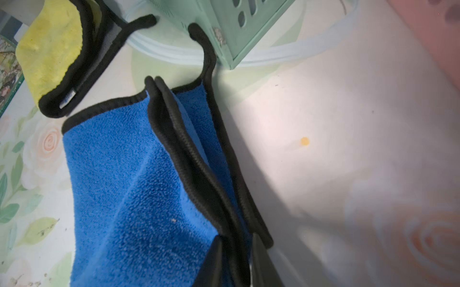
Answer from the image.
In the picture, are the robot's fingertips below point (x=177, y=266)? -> No.
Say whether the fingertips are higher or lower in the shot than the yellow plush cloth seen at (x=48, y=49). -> The fingertips are lower in the shot.
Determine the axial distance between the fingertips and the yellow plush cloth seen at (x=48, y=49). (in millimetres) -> About 198mm.
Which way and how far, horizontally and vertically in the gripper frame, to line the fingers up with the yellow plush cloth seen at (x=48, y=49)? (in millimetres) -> Move the gripper 262mm to the left and 104mm up.
